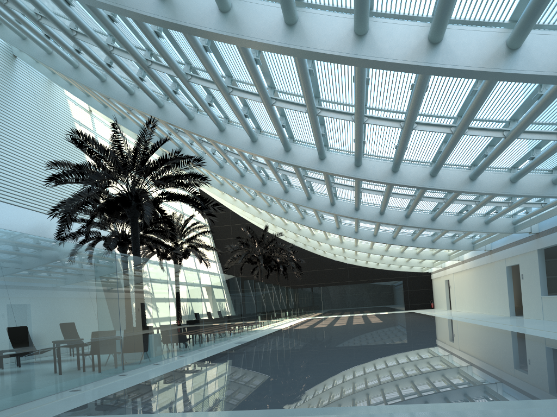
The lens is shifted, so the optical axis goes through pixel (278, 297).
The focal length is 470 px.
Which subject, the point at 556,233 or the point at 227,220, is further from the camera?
the point at 227,220

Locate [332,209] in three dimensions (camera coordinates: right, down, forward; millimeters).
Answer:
(2086, -3404, 18464)

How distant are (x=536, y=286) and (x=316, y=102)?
42.0ft

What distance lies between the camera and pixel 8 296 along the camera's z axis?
23.1 feet

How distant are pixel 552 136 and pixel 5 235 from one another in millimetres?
9604

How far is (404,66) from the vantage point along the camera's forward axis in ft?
20.4

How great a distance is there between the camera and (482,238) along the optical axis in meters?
21.5

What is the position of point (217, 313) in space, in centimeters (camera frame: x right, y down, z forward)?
(-226, 61, 1766)

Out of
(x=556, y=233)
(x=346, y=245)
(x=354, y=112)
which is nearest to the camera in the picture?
(x=354, y=112)

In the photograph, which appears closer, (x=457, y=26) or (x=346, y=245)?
(x=457, y=26)

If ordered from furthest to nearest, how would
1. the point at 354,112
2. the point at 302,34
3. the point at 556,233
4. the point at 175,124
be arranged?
the point at 556,233, the point at 175,124, the point at 354,112, the point at 302,34

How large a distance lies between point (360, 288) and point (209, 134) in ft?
98.9

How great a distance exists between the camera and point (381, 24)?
6.19 meters

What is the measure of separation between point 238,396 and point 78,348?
3649 mm

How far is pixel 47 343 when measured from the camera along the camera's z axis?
7.85 m

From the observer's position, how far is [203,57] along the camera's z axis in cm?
835

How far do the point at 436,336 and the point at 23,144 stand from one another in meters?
17.8

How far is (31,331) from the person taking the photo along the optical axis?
24.5ft

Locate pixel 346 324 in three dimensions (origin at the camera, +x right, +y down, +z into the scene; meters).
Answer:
(3.62, 1.51, 25.15)

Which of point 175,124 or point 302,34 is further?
point 175,124

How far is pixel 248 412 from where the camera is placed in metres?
5.64

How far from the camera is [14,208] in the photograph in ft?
58.1

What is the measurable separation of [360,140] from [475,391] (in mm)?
6374
